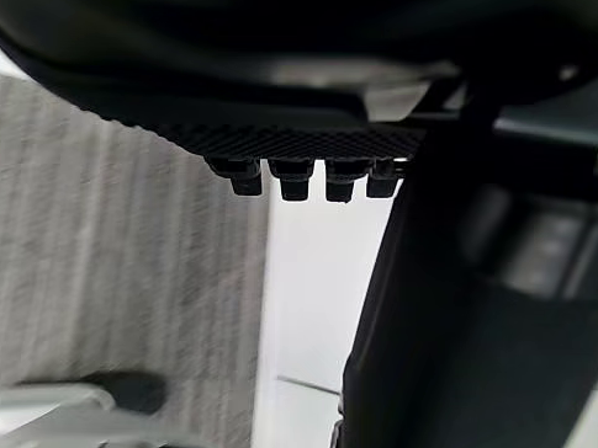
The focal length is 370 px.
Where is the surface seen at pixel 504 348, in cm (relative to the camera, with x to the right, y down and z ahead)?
(2.7, 1.6, 4.5)

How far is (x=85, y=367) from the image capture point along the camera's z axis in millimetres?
524

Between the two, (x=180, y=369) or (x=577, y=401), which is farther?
(x=180, y=369)

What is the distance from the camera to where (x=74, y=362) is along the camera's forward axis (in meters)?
0.522

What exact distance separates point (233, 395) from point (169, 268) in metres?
0.228

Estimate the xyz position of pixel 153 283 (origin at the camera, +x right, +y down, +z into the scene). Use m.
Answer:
(-0.227, 0.094, 0.581)

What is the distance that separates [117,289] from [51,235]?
0.393 feet

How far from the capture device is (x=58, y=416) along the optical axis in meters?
0.195

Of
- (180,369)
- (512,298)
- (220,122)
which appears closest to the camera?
(512,298)

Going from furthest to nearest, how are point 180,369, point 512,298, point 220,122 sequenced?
point 180,369 → point 220,122 → point 512,298

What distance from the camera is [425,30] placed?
4.7cm

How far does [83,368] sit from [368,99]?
609mm

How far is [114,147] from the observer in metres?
0.619

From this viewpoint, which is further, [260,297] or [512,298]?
[260,297]

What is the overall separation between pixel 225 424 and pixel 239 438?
0.113 ft

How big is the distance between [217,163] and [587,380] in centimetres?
9.5

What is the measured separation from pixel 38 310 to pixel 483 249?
2.063 feet

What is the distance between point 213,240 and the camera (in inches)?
24.79

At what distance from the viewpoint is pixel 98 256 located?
56.8 centimetres

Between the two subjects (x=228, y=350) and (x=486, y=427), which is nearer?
(x=486, y=427)

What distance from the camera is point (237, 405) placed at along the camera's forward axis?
1.883ft

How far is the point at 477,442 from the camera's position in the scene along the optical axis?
1.96 inches

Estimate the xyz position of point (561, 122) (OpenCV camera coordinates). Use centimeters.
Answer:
(3.4, -1.3, 4.7)
